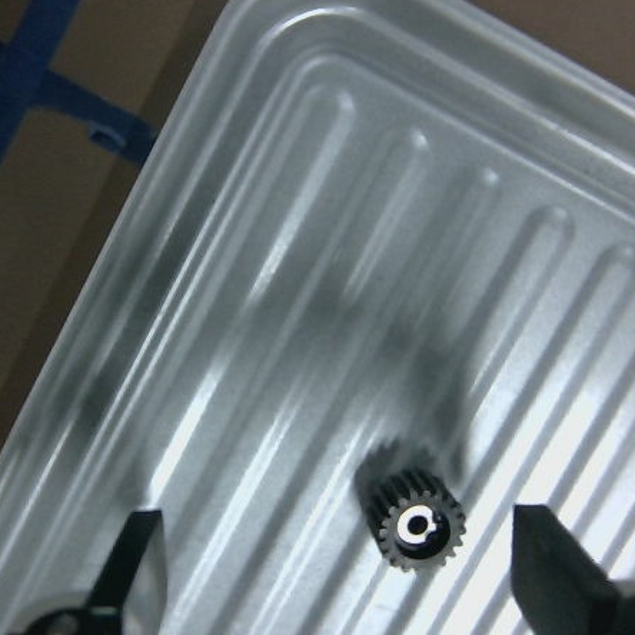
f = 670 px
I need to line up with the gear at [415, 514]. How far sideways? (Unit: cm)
1.8 cm right, more or less.
